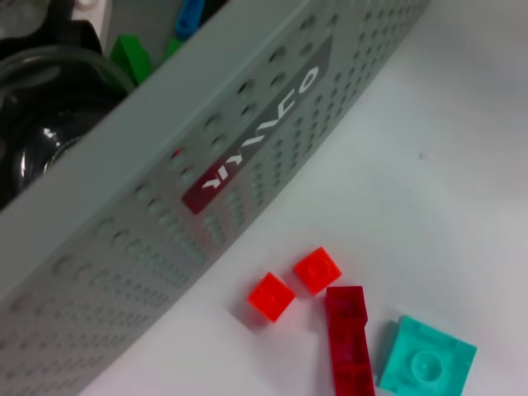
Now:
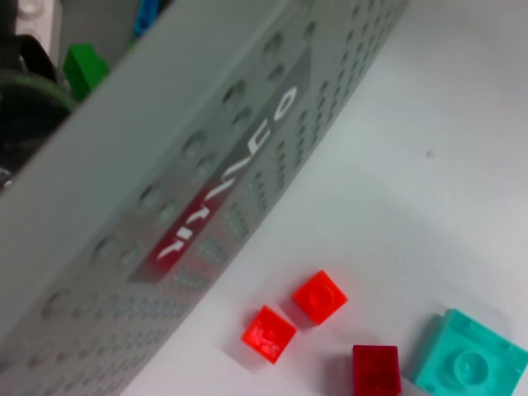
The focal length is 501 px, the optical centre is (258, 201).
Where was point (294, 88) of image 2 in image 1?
[317, 68]
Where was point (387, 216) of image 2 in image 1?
[381, 206]
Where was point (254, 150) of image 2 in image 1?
[281, 115]
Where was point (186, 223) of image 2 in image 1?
[225, 163]
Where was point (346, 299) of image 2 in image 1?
[340, 274]
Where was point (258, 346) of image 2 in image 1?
[261, 306]
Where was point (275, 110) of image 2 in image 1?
[300, 83]
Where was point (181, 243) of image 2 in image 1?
[218, 182]
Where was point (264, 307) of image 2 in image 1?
[269, 273]
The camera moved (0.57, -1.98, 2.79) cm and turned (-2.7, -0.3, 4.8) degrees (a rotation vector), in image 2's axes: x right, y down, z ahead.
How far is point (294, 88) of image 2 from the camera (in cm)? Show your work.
In image 1: (317, 68)
Lens distortion: small
With the camera's turn undone = (317, 68) rotated by (2.7, 0.3, -4.8) degrees = (308, 38)
Parallax in y = 38 - 88 = -50 px
Pixels from centre = 38 - 201 = -163 px
Depth = (focal length * move down - pixels from centre * move ahead) / parallax = (501 * (-1.98) - (-163) * 2.79) / (-50) = (-991.98 - (-454.77)) / (-50) = -537.21 / (-50) = 10.7 cm
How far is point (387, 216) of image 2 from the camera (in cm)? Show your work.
In image 1: (381, 206)
Lens distortion: small
With the camera's turn undone = (381, 206) rotated by (2.7, 0.3, -4.8) degrees = (383, 172)
Parallax in y = 172 - 216 = -44 px
Pixels from centre = 172 - 201 = -29 px
Depth = (focal length * move down - pixels from centre * move ahead) / parallax = (501 * (-1.98) - (-29) * 2.79) / (-44) = (-991.98 - (-80.91)) / (-44) = -911.07 / (-44) = 20.7 cm
